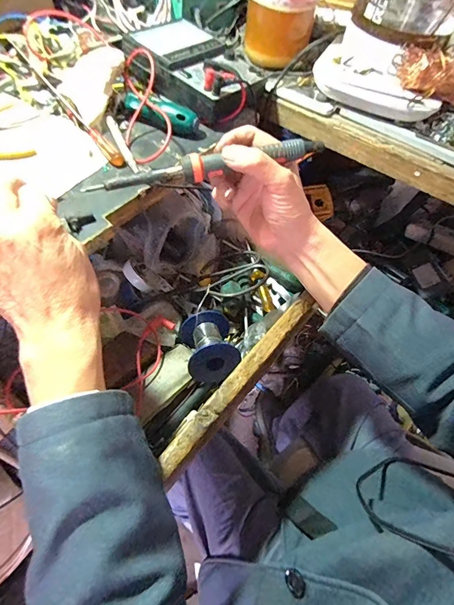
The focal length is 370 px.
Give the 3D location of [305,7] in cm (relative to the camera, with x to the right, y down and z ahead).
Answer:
(10.4, -39.0, 49.0)

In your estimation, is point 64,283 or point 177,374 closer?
point 64,283

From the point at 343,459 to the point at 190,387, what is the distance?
265 millimetres

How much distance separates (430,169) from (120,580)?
0.515 metres

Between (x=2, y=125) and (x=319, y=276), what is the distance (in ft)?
1.326

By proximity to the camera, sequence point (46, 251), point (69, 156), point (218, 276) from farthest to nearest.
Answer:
point (218, 276) > point (69, 156) > point (46, 251)

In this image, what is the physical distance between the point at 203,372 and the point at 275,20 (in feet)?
1.628

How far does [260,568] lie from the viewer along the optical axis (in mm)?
432

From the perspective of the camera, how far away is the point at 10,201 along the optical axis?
0.944 feet

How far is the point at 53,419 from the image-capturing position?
264 mm

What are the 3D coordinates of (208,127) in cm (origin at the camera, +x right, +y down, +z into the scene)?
(-2.4, -22.3, 47.1)

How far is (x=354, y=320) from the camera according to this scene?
1.256ft

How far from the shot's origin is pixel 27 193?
302mm

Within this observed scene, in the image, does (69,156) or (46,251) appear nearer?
(46,251)

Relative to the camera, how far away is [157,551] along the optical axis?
269 millimetres

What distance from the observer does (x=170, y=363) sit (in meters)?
0.464

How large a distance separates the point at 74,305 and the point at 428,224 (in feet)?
2.503

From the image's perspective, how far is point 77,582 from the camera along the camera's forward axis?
0.797ft

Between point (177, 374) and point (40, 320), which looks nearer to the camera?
point (40, 320)

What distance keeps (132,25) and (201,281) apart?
15.42 inches

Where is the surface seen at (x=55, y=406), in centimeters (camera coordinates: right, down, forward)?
(-12.3, 7.5, 26.5)

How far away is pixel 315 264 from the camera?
1.270 ft

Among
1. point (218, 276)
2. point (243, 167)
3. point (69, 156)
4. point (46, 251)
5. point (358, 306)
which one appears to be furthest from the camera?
point (218, 276)
